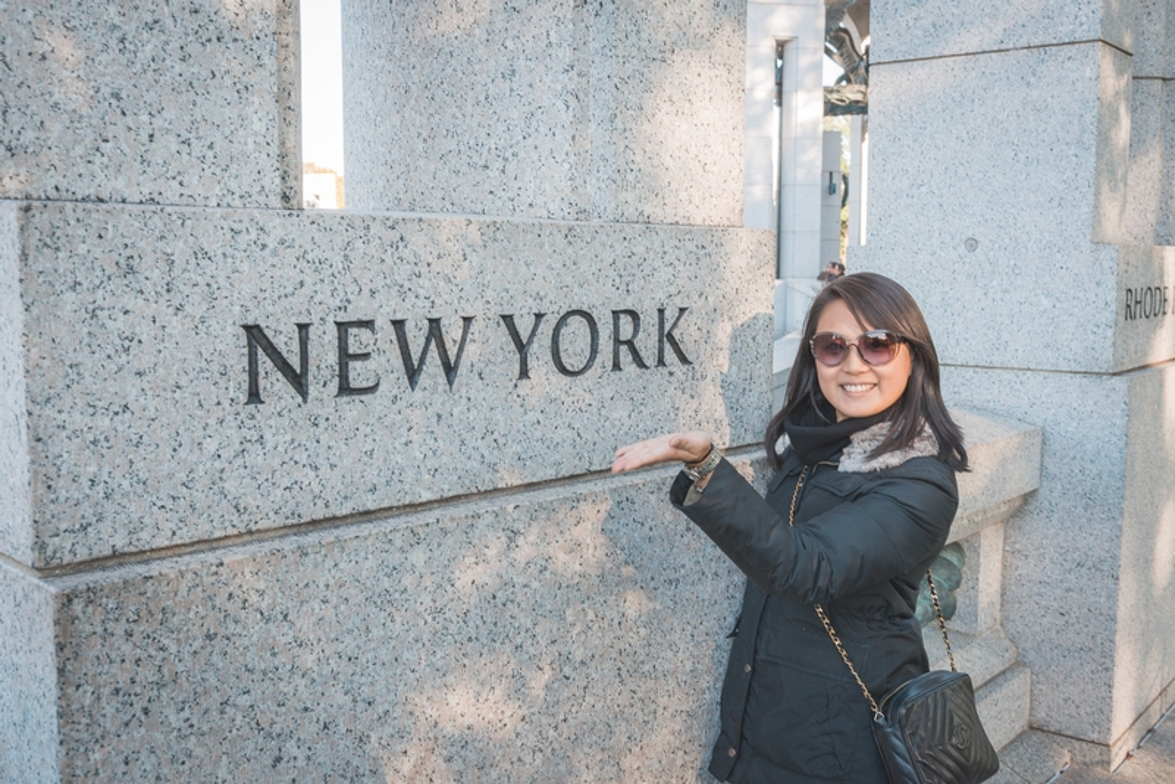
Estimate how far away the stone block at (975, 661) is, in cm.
454.7
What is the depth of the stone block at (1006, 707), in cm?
460.2
